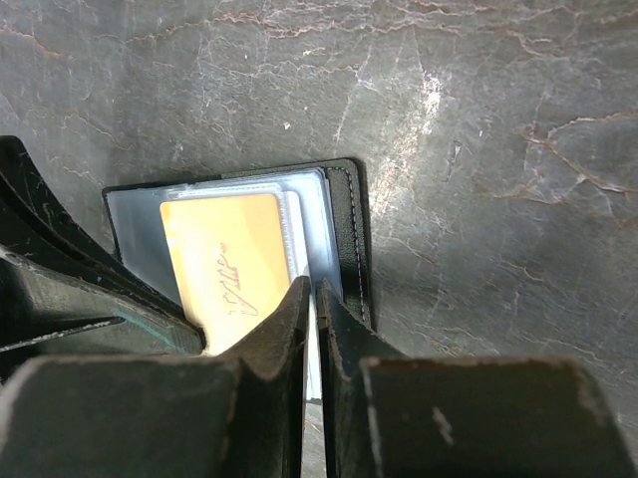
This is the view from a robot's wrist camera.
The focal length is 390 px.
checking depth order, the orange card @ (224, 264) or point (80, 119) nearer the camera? The orange card @ (224, 264).
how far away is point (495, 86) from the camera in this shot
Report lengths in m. 0.113 metres.
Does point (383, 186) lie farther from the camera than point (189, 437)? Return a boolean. True
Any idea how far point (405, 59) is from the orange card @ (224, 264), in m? 0.101 metres.
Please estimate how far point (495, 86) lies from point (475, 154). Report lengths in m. 0.020 metres.
